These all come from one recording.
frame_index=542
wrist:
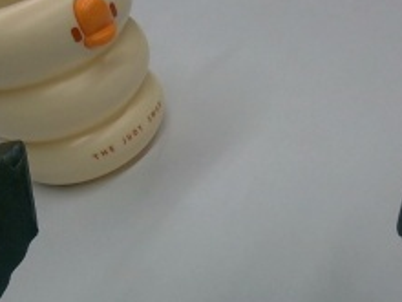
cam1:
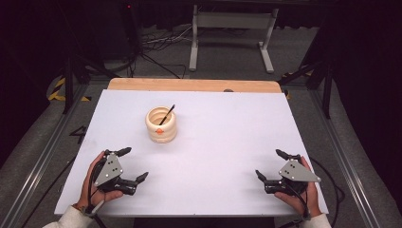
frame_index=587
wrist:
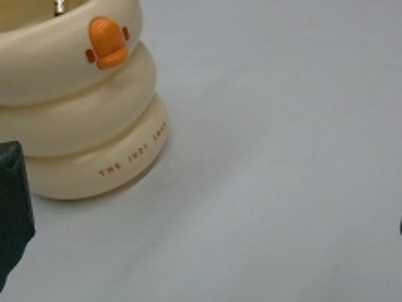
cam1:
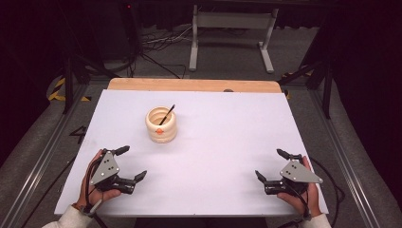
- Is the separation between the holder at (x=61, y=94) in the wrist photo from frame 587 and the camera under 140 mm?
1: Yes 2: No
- 2
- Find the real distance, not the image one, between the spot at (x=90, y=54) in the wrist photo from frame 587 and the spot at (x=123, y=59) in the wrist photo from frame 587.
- 15 mm
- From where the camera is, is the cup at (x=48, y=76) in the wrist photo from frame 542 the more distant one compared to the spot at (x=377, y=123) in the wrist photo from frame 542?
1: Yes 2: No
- 2
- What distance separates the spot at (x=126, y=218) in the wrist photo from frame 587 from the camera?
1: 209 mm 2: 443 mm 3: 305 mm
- 1
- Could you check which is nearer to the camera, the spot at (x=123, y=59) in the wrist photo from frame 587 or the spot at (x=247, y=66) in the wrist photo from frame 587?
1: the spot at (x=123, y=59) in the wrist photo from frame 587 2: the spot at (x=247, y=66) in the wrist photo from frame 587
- 1
